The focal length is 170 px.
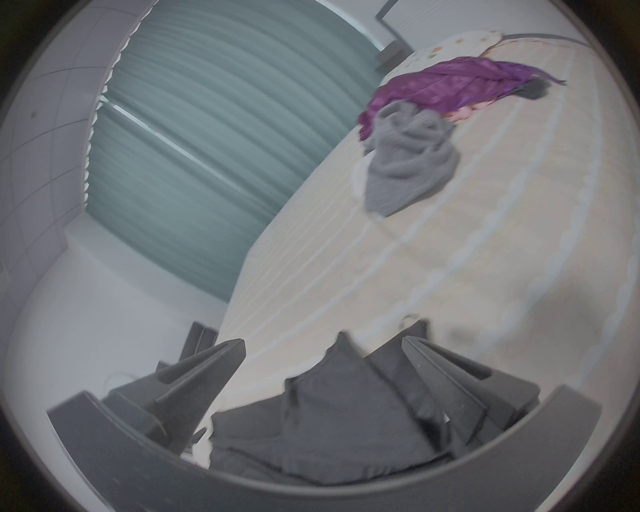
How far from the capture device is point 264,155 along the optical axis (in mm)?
1248

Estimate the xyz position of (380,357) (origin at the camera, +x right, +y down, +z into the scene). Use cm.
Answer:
(6.2, 10.2, 15.4)

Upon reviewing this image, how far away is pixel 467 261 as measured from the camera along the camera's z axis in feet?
0.45

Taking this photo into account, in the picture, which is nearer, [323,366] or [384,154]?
[323,366]

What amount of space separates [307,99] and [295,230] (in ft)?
3.79

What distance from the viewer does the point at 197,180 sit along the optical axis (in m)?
1.29

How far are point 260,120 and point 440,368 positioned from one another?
1585 mm

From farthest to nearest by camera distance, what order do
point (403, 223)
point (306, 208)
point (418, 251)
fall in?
point (306, 208) → point (403, 223) → point (418, 251)

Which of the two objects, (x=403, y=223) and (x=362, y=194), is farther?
(x=362, y=194)

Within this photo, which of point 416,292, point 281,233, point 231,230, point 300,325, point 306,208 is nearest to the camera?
point 416,292

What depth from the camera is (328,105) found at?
1.06 m

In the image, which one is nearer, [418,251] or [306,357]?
[418,251]

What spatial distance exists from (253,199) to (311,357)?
1509 mm

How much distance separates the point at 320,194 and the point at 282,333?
507 millimetres

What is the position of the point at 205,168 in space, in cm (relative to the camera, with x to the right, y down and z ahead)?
(-100.1, -77.0, 124.1)

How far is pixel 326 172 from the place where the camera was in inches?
30.47

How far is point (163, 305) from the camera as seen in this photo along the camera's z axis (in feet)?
5.57

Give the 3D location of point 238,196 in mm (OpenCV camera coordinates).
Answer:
(-730, -537, 1432)

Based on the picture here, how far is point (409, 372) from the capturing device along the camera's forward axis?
0.12 meters

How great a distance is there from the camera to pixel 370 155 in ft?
1.14

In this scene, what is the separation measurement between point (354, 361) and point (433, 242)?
16.5cm

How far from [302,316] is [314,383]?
12.9 cm

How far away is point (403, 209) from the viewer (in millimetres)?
245
